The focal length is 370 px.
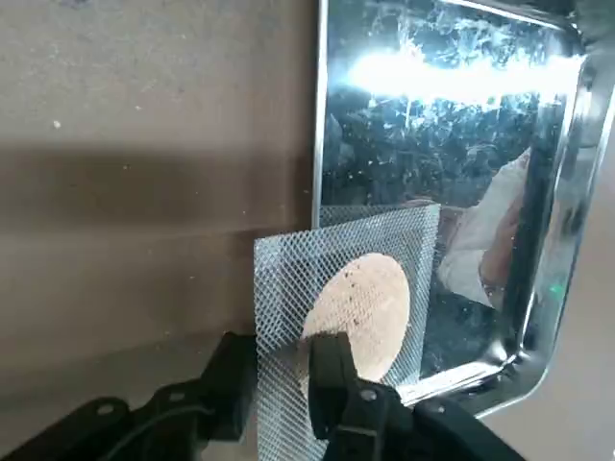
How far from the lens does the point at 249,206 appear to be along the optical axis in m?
0.163

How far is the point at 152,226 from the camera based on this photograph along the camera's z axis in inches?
5.81

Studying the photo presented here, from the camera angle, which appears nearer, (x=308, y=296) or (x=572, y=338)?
(x=308, y=296)

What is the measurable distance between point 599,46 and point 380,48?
151 mm

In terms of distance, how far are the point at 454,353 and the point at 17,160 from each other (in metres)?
0.260

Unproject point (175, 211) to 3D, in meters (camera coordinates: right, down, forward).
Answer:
(-0.055, -0.009, 0.150)

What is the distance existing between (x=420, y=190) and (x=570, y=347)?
241mm

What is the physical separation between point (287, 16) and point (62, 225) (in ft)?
0.388

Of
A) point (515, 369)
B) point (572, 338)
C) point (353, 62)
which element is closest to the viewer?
point (353, 62)

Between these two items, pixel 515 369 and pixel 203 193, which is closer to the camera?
pixel 203 193

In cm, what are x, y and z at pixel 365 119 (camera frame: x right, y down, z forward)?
(2.6, -5.5, 17.7)

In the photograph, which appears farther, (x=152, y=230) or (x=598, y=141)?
(x=598, y=141)

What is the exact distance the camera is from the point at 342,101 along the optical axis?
0.556ft

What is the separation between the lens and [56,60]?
121 millimetres

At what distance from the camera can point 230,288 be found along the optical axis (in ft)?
0.556

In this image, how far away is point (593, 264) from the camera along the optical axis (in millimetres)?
305

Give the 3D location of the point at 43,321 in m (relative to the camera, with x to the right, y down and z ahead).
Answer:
(-0.101, 0.033, 0.139)

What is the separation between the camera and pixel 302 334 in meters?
0.165

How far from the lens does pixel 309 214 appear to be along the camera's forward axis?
0.175 m

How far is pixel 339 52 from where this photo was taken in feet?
0.535

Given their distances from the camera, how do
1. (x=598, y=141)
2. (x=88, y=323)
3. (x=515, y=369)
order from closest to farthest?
1. (x=88, y=323)
2. (x=598, y=141)
3. (x=515, y=369)

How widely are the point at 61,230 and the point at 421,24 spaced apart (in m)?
0.180

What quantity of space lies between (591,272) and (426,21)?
0.258 m
